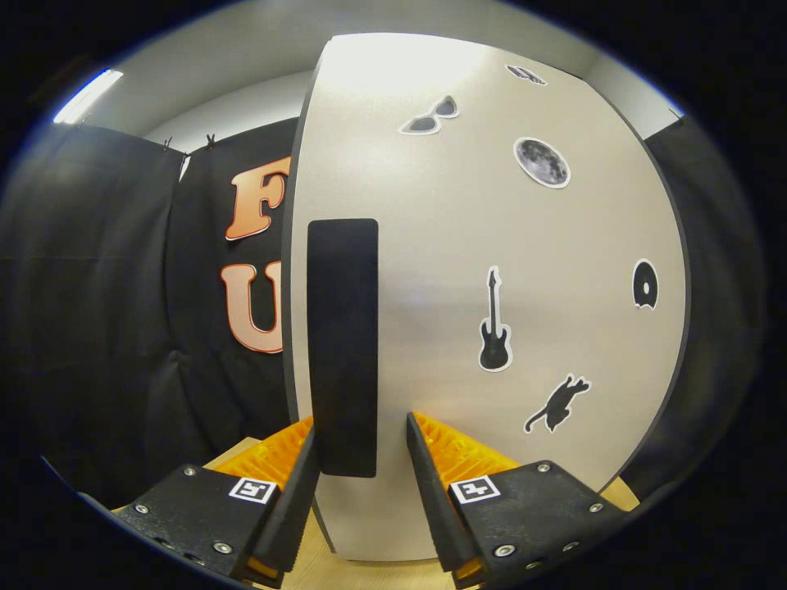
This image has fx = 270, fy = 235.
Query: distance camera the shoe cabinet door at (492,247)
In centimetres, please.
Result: ~13.8 centimetres
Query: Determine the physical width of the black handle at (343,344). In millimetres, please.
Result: ~32 millimetres
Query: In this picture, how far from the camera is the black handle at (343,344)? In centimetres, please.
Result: ~12.3 centimetres
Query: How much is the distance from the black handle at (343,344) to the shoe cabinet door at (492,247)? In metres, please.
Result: ~0.102 metres
